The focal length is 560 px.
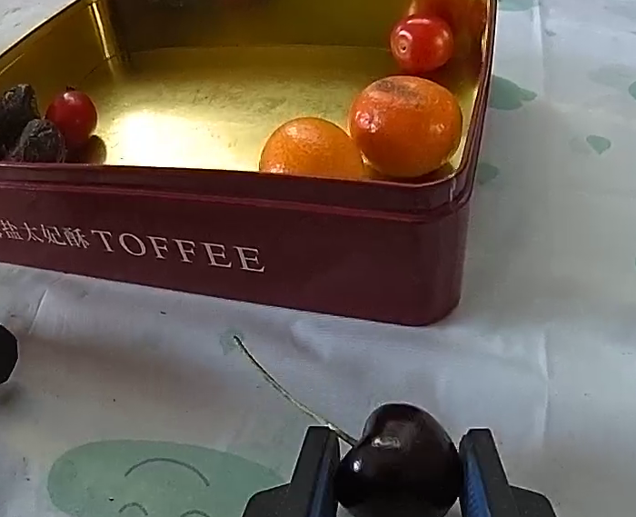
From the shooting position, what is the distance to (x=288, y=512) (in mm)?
86

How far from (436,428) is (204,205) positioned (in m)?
0.085

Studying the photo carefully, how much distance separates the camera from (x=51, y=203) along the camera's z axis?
0.170 m

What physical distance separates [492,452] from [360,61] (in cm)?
23.0

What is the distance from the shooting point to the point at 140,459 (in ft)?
0.471

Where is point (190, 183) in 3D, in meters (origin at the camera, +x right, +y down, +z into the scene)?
(-0.034, -0.020, 0.146)

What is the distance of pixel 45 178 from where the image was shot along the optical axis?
0.533 ft

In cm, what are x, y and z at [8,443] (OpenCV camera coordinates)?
(-10.0, 5.5, 15.1)

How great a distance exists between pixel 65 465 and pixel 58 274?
79 mm

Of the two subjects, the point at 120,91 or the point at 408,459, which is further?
the point at 120,91

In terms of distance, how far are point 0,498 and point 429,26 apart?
0.859 feet

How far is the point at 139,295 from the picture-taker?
0.605 feet

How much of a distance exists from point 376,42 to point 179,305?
0.185m

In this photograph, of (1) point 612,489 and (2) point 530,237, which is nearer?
(1) point 612,489

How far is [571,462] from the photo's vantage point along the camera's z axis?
12.7cm

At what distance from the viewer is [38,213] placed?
0.177 metres

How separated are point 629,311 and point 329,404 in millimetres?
98

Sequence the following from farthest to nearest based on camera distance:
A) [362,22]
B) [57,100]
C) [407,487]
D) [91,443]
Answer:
[362,22]
[57,100]
[91,443]
[407,487]

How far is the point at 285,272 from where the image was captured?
161 millimetres

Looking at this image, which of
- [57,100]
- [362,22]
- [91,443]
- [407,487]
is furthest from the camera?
[362,22]

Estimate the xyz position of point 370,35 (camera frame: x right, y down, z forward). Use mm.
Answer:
(25, -120, 283)

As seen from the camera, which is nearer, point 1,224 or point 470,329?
point 470,329

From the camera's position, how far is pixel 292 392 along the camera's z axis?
0.502 ft
